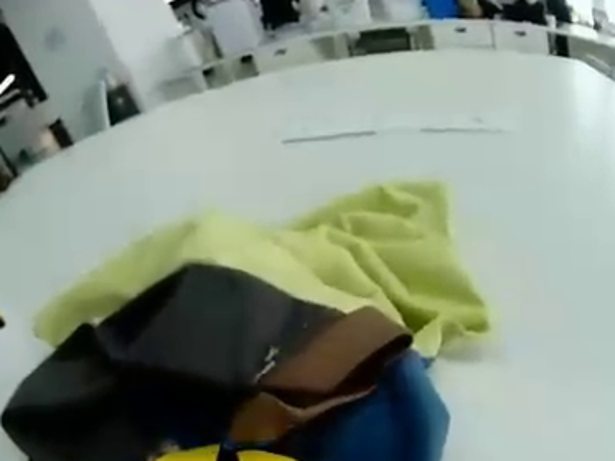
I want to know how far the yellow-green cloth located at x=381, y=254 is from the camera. Around 195 mm.
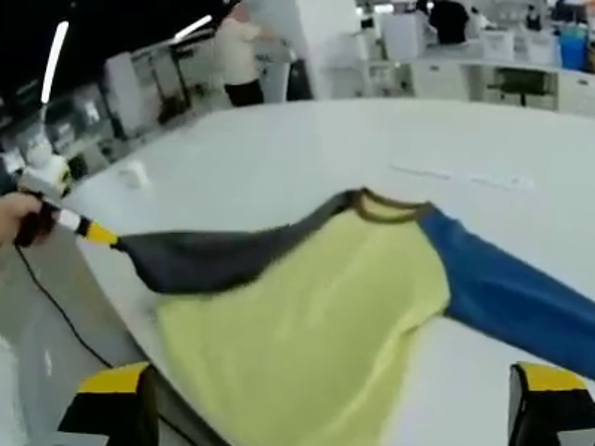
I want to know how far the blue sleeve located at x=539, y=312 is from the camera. Around 269 mm.
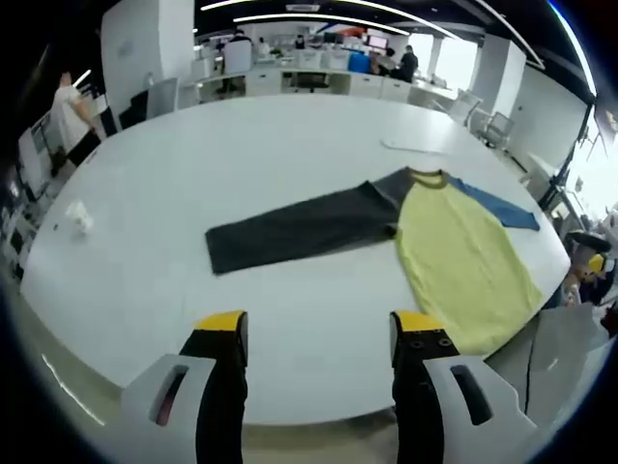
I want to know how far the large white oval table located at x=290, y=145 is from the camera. Around 506 mm.
